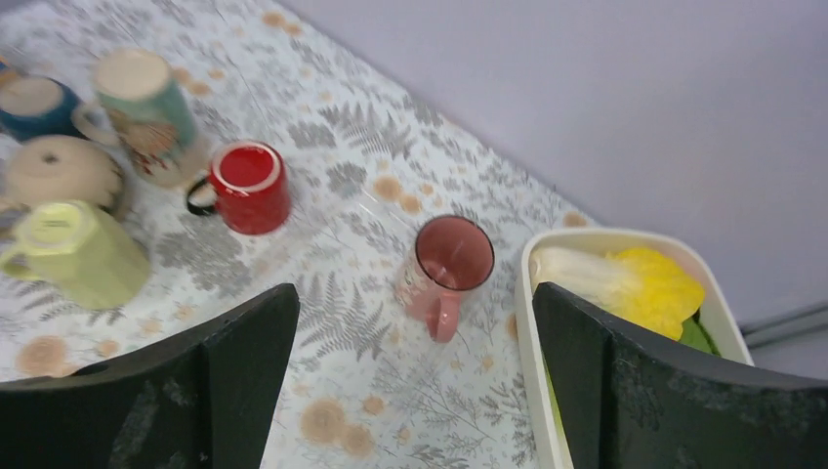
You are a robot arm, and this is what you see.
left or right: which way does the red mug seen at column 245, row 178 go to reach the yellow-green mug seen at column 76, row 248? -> left
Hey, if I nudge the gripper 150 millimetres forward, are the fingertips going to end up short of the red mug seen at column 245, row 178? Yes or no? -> yes
